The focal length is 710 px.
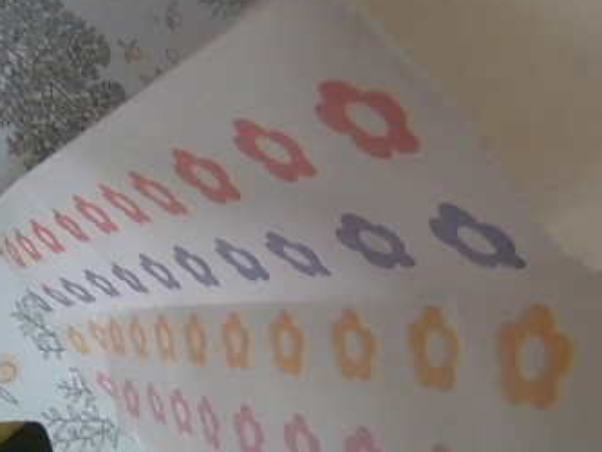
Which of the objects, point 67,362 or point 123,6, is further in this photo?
point 123,6

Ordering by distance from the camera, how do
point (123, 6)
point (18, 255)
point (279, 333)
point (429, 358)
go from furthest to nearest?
point (123, 6) → point (18, 255) → point (279, 333) → point (429, 358)

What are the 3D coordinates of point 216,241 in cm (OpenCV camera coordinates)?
(-1.8, 0.3, 15.1)

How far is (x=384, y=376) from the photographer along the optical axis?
123 millimetres

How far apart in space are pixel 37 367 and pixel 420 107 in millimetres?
269

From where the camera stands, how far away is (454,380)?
0.352 feet

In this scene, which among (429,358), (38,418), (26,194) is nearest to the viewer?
(429,358)

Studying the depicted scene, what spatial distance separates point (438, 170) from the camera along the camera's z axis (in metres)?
0.089

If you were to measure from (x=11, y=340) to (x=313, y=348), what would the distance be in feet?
0.674

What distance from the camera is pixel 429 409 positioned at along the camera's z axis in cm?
11.4

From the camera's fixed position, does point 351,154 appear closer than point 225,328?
Yes

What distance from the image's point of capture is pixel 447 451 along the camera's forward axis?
0.368 ft

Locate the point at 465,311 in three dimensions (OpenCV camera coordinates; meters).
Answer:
(0.024, 0.012, 0.102)

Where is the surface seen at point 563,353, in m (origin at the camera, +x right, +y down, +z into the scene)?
(0.033, 0.016, 0.088)

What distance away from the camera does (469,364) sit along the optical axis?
104 millimetres

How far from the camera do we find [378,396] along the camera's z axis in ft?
0.414

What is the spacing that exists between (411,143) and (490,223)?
0.014 m

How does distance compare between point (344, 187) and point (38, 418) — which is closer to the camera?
point (344, 187)

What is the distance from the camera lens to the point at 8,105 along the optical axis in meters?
0.312

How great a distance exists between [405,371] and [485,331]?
22 millimetres

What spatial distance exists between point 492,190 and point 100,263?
0.158m

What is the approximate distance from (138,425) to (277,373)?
0.125 metres

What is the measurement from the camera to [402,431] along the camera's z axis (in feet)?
0.401
